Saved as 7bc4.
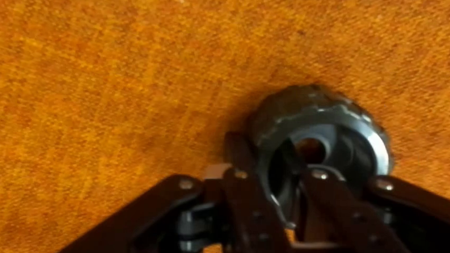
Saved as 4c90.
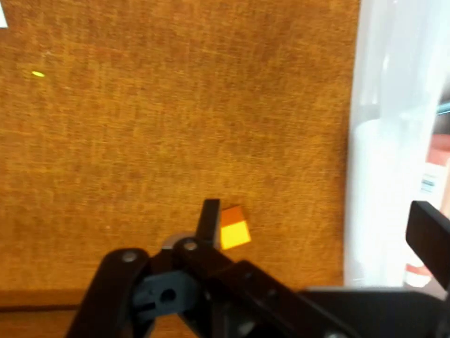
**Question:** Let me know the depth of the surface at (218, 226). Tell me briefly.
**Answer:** 135 millimeters, roughly.

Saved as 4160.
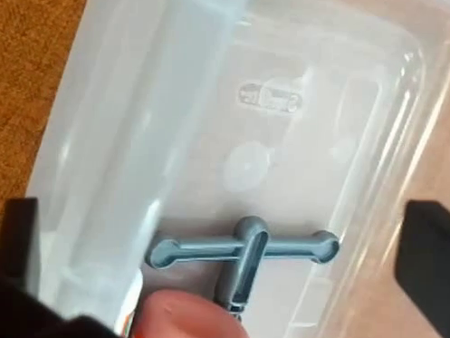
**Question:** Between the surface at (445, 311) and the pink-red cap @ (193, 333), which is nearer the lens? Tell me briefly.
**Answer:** The surface at (445, 311).

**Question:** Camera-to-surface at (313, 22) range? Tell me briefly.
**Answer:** Somewhere near 305 millimeters.

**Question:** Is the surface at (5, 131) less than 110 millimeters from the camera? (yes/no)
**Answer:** no

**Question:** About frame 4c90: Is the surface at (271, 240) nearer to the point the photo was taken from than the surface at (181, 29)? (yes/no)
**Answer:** no

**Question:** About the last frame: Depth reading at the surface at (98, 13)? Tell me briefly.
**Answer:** Looks like 250 millimeters.

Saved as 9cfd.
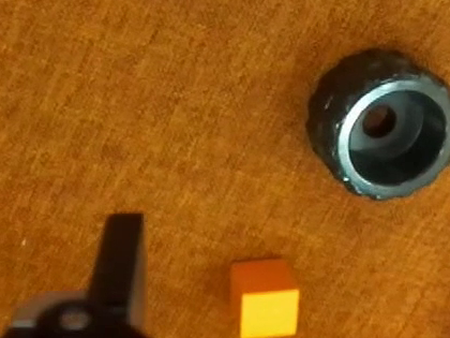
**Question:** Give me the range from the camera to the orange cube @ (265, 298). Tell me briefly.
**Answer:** Somewhere near 353 millimeters.

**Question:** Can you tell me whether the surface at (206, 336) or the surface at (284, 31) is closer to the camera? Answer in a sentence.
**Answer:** The surface at (284, 31) is nearer the lens.

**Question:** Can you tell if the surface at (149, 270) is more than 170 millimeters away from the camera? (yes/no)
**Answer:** yes

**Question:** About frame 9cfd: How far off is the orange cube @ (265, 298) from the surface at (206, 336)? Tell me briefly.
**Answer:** Close to 50 millimeters.

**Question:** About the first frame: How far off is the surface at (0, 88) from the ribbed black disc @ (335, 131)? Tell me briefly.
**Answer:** Just about 141 millimeters.

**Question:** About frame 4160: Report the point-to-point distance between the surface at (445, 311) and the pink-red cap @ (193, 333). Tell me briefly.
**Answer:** About 148 millimeters, straight-line.

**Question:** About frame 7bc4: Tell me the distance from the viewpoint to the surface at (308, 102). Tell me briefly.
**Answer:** 153 millimeters or so.

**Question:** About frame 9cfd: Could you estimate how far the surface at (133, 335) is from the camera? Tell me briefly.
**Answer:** Estimated at 112 millimeters.

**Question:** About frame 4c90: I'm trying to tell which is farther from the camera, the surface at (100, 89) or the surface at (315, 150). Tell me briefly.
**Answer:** the surface at (315, 150)

